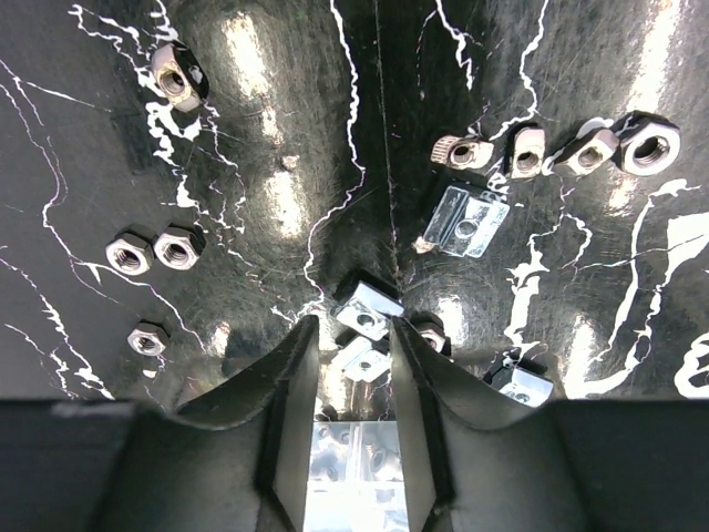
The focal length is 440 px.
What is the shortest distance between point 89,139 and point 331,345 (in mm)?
107

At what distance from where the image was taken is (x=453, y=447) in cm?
5.2

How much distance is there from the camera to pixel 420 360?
102 mm

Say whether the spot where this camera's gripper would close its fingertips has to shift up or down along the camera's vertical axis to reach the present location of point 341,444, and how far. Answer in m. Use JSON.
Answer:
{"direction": "down", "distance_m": 0.058}

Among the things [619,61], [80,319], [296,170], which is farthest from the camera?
[80,319]

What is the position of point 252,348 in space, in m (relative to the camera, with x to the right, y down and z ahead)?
(-0.044, 0.032, 0.177)

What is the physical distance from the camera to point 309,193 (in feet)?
0.43

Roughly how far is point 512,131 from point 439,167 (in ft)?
0.07

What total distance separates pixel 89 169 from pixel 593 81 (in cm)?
14.3

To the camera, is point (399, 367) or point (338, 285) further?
point (338, 285)

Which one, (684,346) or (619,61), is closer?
(619,61)

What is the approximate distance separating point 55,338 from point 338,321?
0.402 feet

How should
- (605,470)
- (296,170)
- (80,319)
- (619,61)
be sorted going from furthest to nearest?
(80,319) > (296,170) > (619,61) > (605,470)

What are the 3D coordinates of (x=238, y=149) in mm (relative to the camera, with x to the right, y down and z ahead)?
(-34, -35, 123)

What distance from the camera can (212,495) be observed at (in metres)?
0.05

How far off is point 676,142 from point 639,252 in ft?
0.13

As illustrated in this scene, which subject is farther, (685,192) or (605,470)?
(685,192)

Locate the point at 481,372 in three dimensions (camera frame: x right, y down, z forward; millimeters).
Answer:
(50, 42, 176)

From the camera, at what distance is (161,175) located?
131mm

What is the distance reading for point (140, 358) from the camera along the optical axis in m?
0.19

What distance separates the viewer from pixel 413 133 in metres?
0.12

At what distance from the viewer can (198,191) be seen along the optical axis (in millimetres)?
133

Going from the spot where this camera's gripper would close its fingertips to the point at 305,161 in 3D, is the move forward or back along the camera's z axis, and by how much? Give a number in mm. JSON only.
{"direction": "back", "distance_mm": 25}

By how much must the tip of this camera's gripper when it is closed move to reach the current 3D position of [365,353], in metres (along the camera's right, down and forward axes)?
(0.004, 0.011, 0.012)

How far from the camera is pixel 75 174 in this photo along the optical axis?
133 mm

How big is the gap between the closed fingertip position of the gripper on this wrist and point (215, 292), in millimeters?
53

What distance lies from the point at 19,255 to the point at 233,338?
0.08 m
